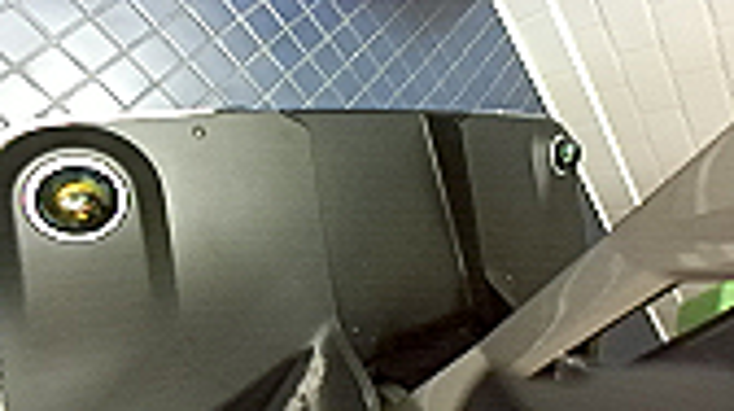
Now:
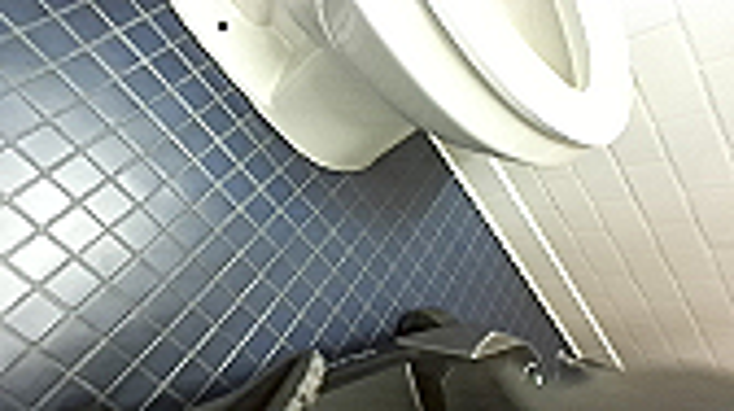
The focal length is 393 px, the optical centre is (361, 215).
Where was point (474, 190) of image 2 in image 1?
[507, 10]
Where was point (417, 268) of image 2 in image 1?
[439, 86]
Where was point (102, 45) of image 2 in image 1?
out of view
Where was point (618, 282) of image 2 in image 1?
[663, 118]
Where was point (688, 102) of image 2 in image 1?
out of view
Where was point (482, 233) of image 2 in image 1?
[513, 64]
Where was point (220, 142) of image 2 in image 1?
out of view
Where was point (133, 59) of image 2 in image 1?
out of view
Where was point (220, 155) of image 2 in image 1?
out of view
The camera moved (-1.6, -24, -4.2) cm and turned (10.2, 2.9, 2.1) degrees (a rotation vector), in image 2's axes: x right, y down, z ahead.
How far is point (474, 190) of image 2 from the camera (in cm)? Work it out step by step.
Same point in image 1: (507, 10)
Lens distortion: small
Without the rotation = (507, 10) rotated by (-10.2, -2.9, -2.1) degrees = (470, 90)
Disparity in y = 90 − 190 = -100 px
Pixels from centre = 90 − 215 = -125 px
Depth = (focal length × move down − pixels from centre × move ahead) / disparity = (393 × (-24) − (-125) × (-4.2)) / (-100) = (-9432 − 525) / (-100) = -9957 / (-100) = 99.6 cm
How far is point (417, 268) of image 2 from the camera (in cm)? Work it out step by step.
Same point in image 1: (439, 86)
Lens distortion: small
Without the rotation = (439, 86) rotated by (-10.2, -2.9, -2.1) degrees = (412, 158)
Disparity in y = 158 − 268 = -110 px
Pixels from centre = 158 − 215 = -57 px
Depth = (focal length × move down − pixels from centre × move ahead) / disparity = (393 × (-24) − (-57) × (-4.2)) / (-110) = (-9432 − 239.4) / (-110) = -9671.4 / (-110) = 87.9 cm
